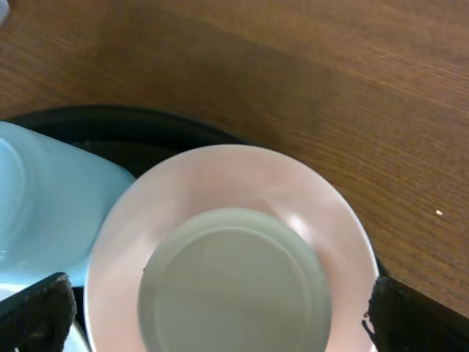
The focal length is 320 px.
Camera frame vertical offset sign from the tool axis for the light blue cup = Up
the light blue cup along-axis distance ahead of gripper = 2.2 cm
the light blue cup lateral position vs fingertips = Left 6.9 cm
